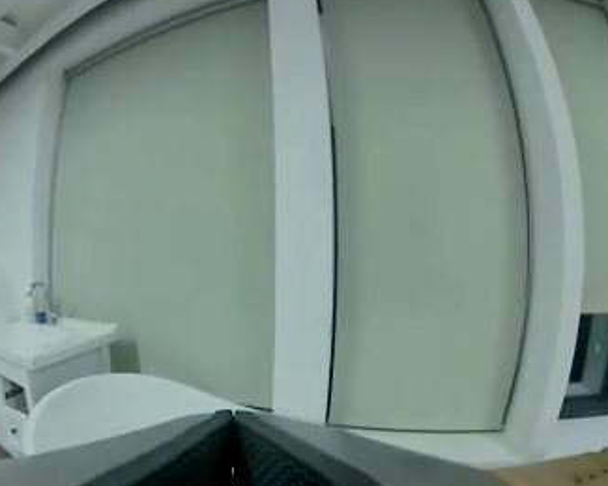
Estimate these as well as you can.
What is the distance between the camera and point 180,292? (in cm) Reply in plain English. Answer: Point 180,292 lies at roughly 124.4 centimeters from the camera.
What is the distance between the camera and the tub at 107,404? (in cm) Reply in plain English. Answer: Seen from the camera, the tub at 107,404 lies at a depth of 78.2 centimeters.
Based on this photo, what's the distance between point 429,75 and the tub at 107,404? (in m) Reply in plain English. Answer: A string stretched from point 429,75 to the tub at 107,404 would measure 1.888 meters.
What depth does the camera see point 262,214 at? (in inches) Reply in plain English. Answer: Point 262,214 has a depth from the camera of 47.9 inches.
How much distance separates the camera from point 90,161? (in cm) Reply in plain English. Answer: Point 90,161 sits 137.6 centimeters from the camera.
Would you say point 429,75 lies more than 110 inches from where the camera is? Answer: no
